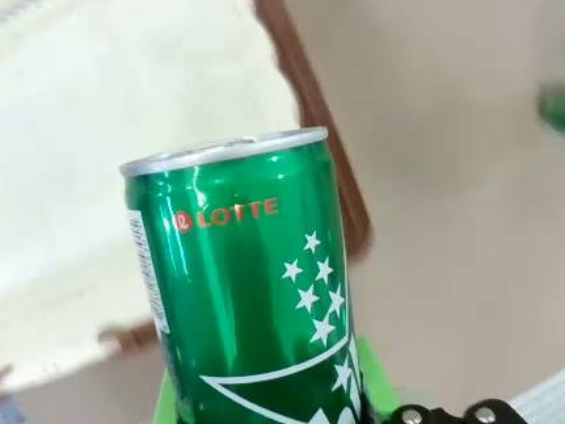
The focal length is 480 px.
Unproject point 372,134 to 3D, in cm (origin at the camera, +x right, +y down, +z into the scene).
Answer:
(8.3, -7.1, 42.8)

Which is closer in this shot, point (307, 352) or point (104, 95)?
point (307, 352)

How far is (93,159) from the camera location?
1.325 feet

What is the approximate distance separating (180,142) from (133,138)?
1.68 inches

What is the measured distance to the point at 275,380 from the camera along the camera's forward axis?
0.340ft

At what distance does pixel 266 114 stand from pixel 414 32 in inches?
6.33

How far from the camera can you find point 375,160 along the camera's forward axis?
0.433m

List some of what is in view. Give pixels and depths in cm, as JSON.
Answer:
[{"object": "green can", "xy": [245, 314], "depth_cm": 10.1}]

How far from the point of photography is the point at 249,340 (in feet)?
0.334

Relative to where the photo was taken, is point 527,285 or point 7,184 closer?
point 7,184

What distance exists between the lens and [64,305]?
0.356 m

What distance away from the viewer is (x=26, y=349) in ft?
0.889

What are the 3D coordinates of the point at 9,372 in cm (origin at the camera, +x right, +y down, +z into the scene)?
(-16.1, 9.4, 23.8)

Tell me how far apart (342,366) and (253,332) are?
27mm

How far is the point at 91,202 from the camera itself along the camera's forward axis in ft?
1.350

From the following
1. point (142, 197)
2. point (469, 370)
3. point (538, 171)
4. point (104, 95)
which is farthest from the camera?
point (469, 370)

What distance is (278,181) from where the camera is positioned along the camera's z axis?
0.099 m

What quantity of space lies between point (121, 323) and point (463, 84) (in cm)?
36.8
